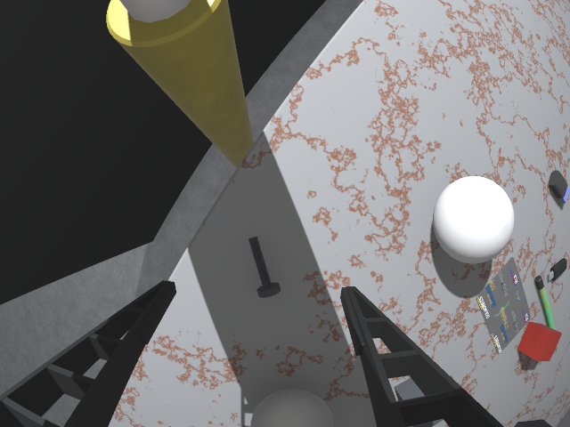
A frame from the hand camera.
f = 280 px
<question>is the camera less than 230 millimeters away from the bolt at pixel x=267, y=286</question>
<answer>Yes</answer>
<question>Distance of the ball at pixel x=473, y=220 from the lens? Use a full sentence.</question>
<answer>Judging by eye, the ball at pixel x=473, y=220 is 134 millimeters from the camera.</answer>
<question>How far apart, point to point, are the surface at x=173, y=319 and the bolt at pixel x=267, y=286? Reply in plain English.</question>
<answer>Straight-line distance, the surface at x=173, y=319 to the bolt at pixel x=267, y=286: 72 millimeters.</answer>
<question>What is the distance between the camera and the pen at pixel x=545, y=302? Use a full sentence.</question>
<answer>Measured from the camera, the pen at pixel x=545, y=302 is 192 millimeters away.</answer>
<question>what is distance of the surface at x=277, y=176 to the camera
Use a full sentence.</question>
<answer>The distance between the lens and the surface at x=277, y=176 is 174 millimeters.</answer>
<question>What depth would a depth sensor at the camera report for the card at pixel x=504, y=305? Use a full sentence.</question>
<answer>Along the camera's viewing axis, the card at pixel x=504, y=305 is 193 millimeters out.</answer>
